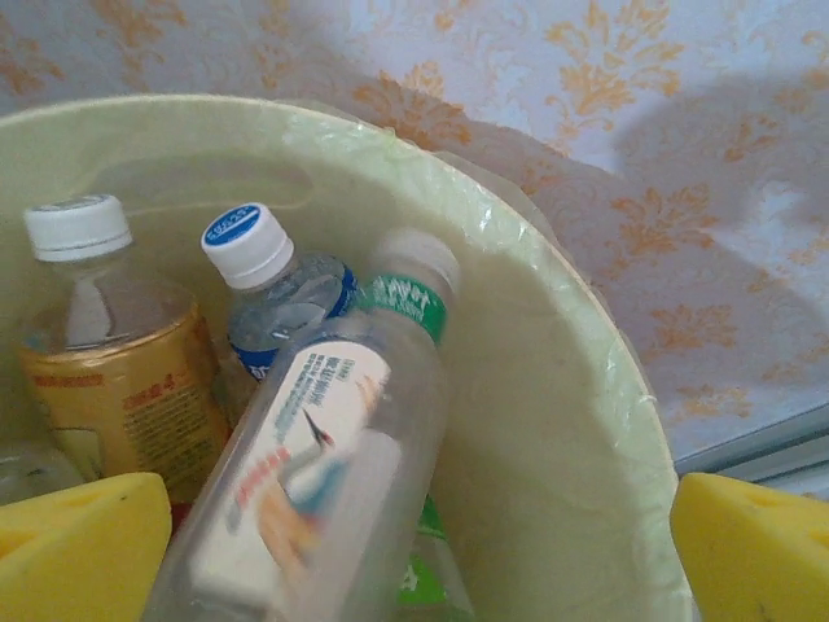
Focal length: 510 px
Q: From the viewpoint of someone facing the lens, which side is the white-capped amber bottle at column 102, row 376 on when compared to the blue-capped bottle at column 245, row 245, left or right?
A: right
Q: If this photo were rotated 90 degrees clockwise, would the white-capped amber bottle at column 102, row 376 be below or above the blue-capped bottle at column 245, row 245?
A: above
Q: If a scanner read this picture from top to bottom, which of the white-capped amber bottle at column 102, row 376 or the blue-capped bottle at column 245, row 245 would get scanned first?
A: the blue-capped bottle
